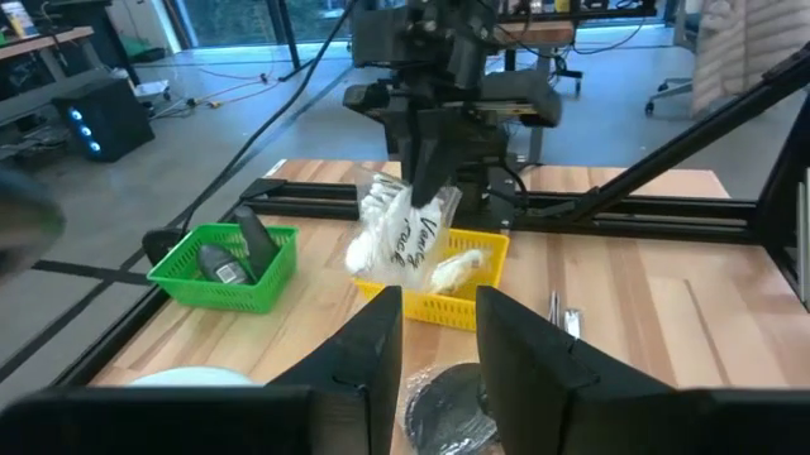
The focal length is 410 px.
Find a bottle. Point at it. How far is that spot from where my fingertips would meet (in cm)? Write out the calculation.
Where the fingertips would meet: pixel (445, 303), depth ≈ 11.0 cm
Bottle: pixel (262, 248), depth ≈ 48.3 cm
Forward = object depth − fingertip depth = 48.3 − 11.0 = 37.3 cm
Right of the fingertips ≈ -18.1 cm
Down from the fingertips ≈ 0.1 cm
Straight-line distance = √(forward² + right² + down²) = √(37.3² + (-18.1)² + 0.1²) = 41.5 cm
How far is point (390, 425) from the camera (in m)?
0.082
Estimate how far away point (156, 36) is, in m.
4.411
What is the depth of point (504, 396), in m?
0.083
